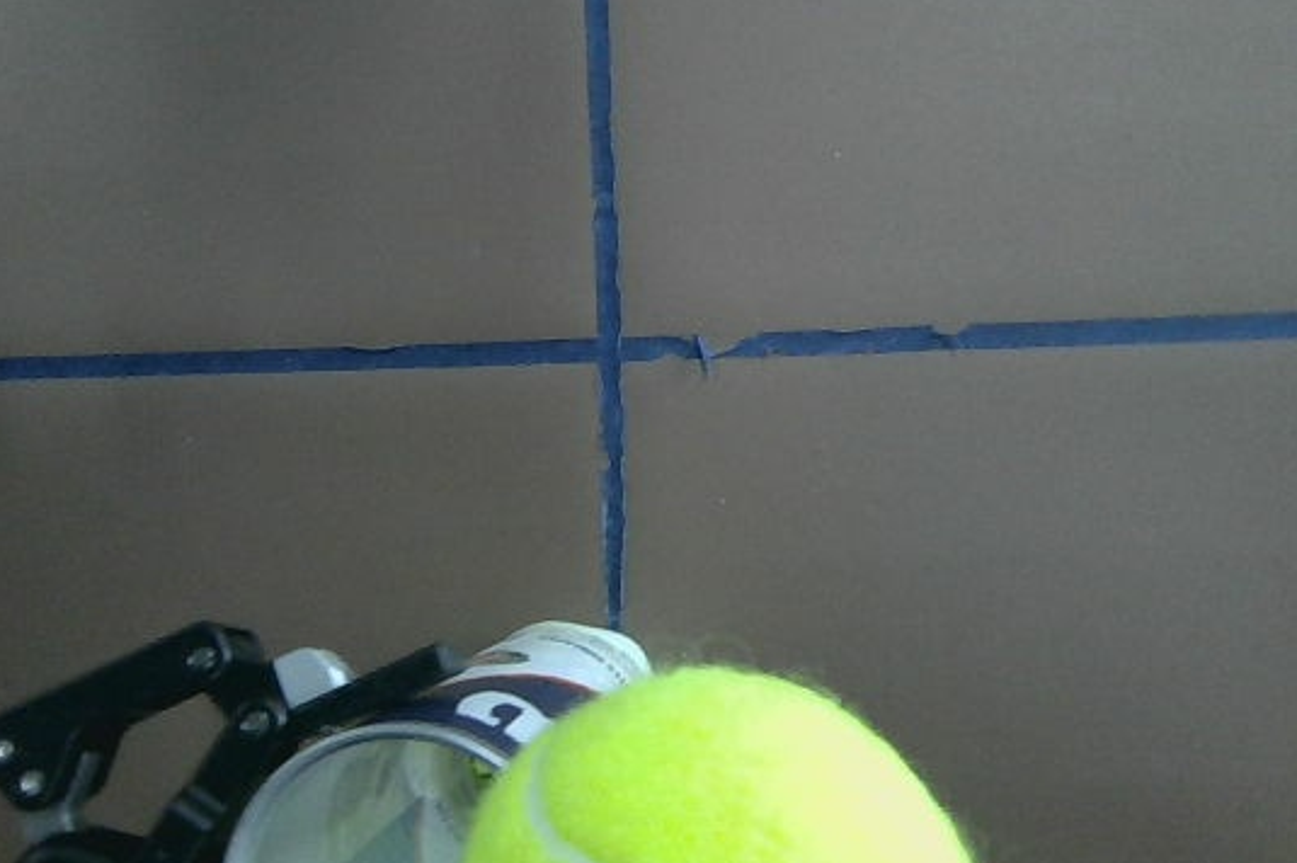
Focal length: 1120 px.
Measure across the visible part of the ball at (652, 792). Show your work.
Real span ≈ 6.2 cm
Edge pixels: (486, 792), (932, 792)
Span in pixels = 932 - 486 = 446 px
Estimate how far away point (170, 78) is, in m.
0.485
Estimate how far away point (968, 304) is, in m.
0.428
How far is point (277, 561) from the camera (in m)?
0.456
